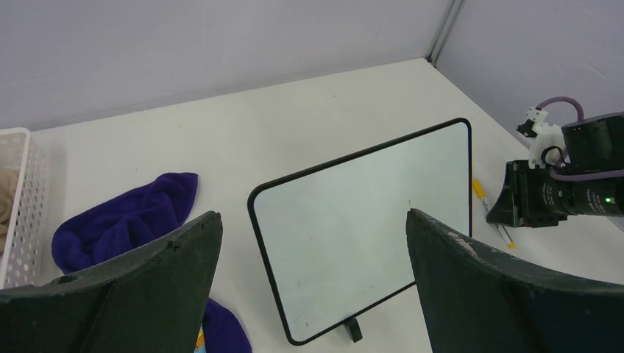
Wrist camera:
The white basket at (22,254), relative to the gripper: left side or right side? left
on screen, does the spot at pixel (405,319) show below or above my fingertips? below
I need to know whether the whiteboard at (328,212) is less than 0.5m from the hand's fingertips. yes
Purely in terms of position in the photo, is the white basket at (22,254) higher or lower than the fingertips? lower
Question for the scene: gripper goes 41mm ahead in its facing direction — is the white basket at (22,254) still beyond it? yes
